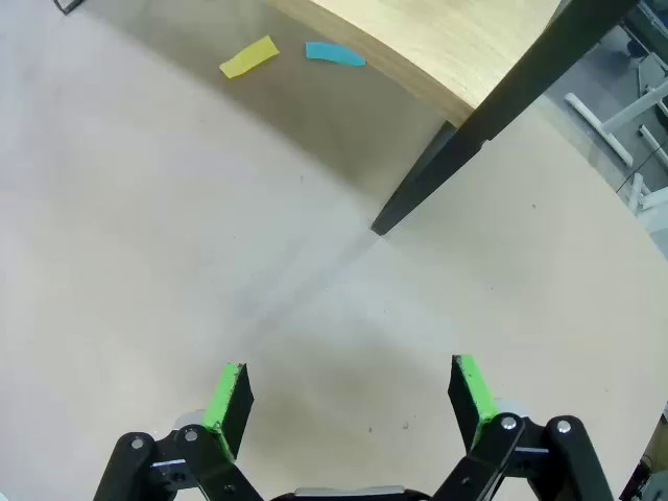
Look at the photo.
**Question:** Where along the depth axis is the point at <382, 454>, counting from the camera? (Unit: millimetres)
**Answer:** 247 mm

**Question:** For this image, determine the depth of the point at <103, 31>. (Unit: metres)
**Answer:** 0.267 m

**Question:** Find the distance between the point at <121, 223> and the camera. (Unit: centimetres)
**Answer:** 24.6 cm

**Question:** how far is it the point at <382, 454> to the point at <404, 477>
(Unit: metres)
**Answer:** 0.028 m

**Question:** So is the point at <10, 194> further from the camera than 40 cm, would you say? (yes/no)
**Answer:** no

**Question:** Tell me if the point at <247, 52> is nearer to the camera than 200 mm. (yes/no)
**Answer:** no

